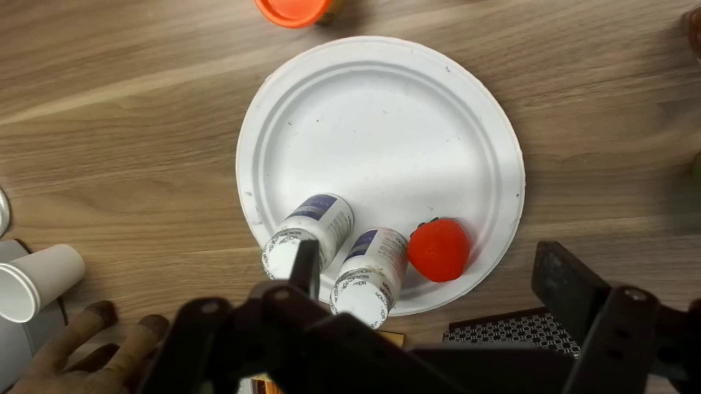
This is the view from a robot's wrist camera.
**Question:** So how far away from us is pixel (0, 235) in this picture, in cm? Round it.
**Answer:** Pixel (0, 235) sits about 44 cm away.

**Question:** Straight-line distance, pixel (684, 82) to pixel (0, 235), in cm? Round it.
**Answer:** Best guess: 63 cm.

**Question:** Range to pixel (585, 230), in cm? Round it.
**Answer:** Approximately 29 cm.

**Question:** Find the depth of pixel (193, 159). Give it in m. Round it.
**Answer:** 0.35 m or so.

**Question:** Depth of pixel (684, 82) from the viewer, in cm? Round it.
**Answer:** It's roughly 25 cm from the lens.

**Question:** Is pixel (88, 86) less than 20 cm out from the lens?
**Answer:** Nope

